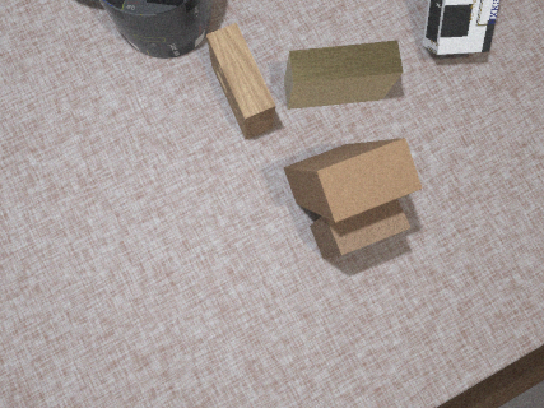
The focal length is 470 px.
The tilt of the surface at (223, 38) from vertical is 90°.
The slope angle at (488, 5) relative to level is 40°.
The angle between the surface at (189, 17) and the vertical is 2°.
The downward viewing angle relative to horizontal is 81°.
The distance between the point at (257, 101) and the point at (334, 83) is 0.06m.
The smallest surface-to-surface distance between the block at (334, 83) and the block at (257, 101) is 0.02m.
